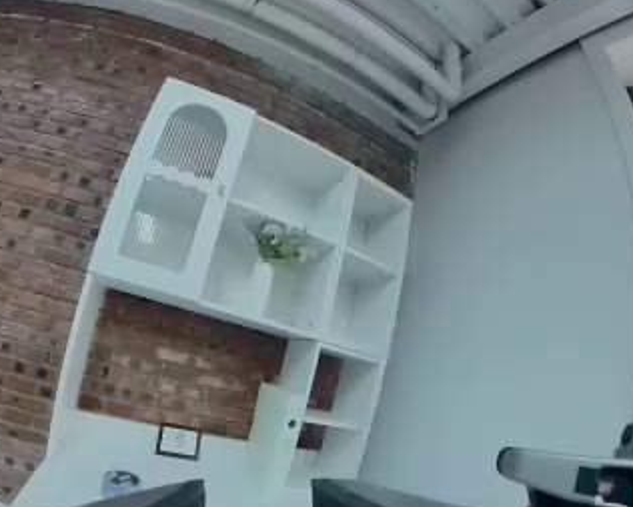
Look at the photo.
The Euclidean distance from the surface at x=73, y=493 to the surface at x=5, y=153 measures 49.0 inches.
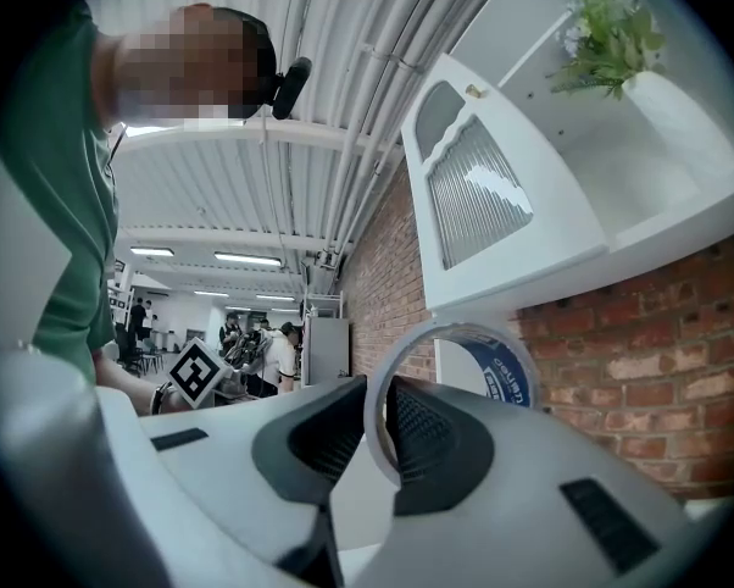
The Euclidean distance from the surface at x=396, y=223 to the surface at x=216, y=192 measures 96.8 inches.
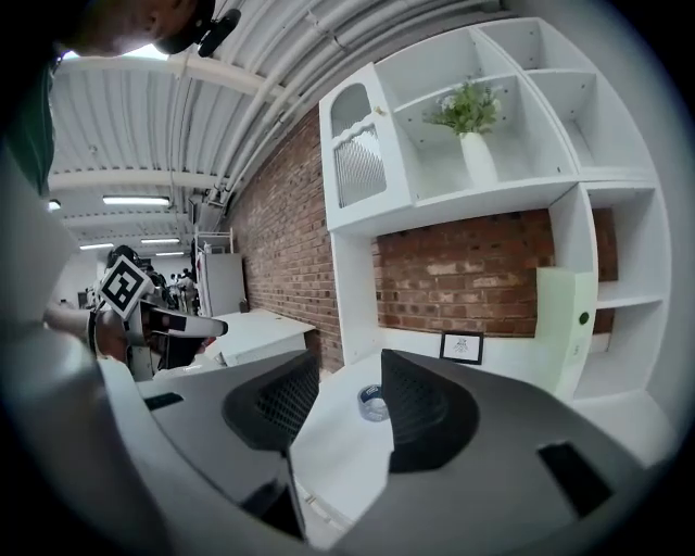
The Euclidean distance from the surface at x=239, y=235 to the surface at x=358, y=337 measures 109.5 inches.
